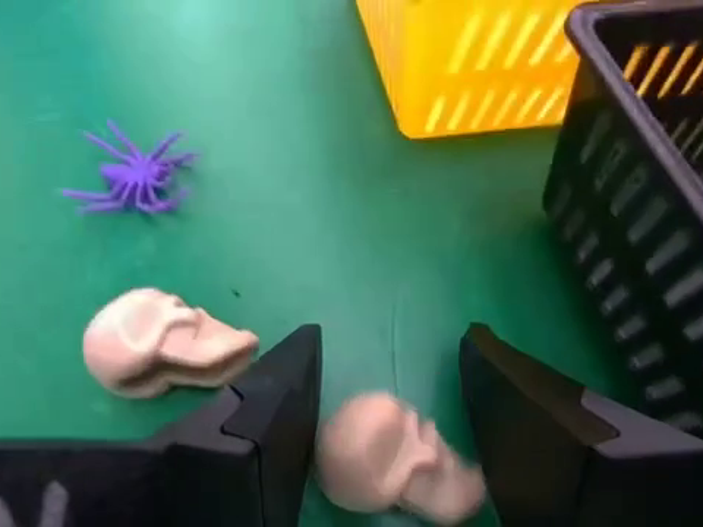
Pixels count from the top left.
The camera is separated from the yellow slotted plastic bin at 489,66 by 0.13 metres.
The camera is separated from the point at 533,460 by 0.07 metres.
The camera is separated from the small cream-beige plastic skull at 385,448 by 0.09 metres.
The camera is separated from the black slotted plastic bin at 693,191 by 0.08 metres.
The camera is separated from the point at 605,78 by 0.09 metres.
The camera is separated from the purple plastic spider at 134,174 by 0.13 metres.
